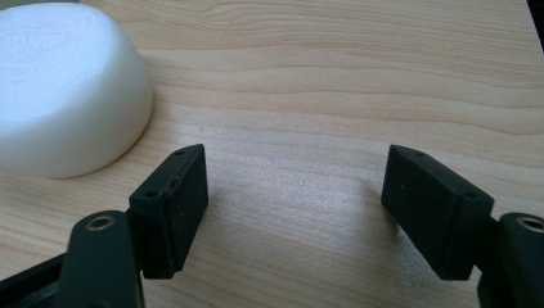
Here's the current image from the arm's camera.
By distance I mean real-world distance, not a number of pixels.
d(point x=345, y=172, point x=345, y=203) = 13 mm
distance camera to point x=184, y=193 = 73 mm
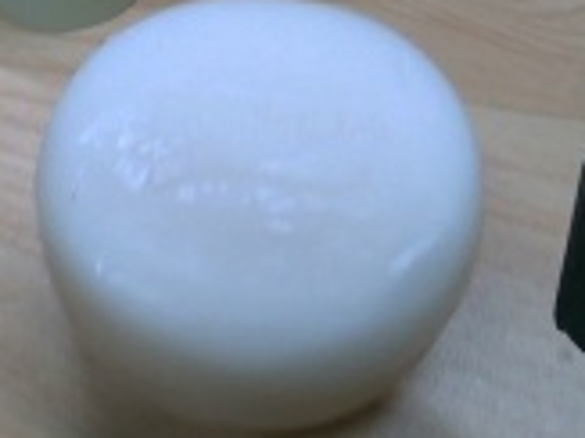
d(point x=558, y=5, point x=454, y=44) = 26 mm
distance camera to point x=558, y=5 = 176 mm
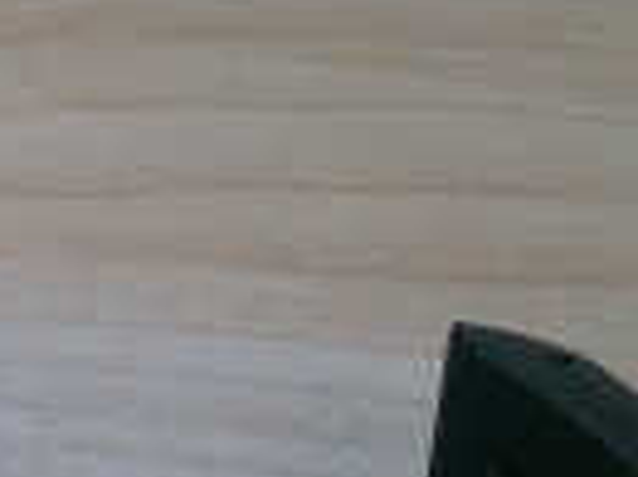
d(point x=562, y=70, point x=241, y=382) = 76 mm
distance camera to point x=562, y=70 = 178 mm
